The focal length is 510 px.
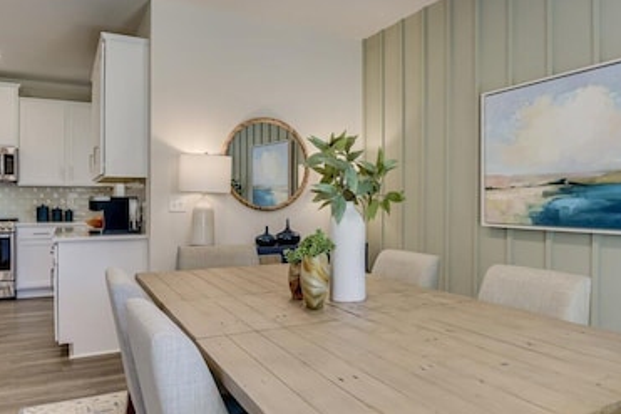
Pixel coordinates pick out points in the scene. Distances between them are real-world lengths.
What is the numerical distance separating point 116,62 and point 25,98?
3.30 metres

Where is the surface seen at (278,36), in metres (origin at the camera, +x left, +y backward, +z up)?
(0.25, -4.43, 1.48)

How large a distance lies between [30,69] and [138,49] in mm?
2901

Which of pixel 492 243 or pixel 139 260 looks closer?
pixel 492 243

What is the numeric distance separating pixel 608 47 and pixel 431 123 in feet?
4.98

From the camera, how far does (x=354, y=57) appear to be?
4.74m

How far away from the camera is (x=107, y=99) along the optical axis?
4045mm

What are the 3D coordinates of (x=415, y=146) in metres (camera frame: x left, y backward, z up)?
(-0.87, -4.04, 0.49)

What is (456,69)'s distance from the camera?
11.8ft

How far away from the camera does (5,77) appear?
6.67 m

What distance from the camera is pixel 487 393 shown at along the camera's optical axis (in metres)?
1.04

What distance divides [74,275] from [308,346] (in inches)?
122

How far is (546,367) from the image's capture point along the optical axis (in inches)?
46.5

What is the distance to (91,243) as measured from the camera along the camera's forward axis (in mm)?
4038

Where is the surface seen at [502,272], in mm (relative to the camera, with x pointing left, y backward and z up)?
(-819, -2074, -275)

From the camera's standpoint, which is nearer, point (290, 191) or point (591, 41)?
point (591, 41)

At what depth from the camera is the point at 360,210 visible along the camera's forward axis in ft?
6.62

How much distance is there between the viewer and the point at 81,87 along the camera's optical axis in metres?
7.10

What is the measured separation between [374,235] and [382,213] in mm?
237

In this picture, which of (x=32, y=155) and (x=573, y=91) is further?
(x=32, y=155)

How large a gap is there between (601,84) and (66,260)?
375 centimetres

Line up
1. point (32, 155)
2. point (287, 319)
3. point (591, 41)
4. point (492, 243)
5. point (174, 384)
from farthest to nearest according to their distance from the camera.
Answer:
point (32, 155)
point (492, 243)
point (591, 41)
point (287, 319)
point (174, 384)

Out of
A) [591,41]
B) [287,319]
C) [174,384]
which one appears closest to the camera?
[174,384]
